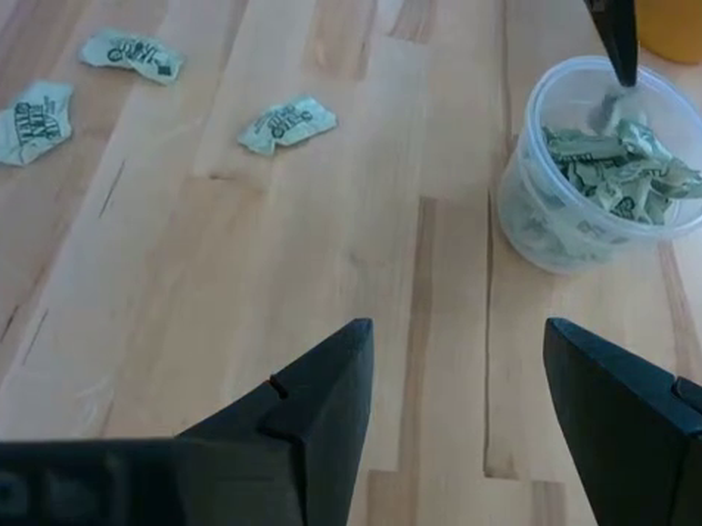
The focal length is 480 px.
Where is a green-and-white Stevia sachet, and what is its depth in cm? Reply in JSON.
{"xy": [114, 49], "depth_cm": 28.2}
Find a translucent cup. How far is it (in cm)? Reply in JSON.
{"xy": [567, 235], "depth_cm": 23.9}
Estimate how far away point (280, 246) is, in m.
0.260
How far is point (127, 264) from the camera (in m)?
0.238
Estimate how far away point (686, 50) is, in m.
0.389
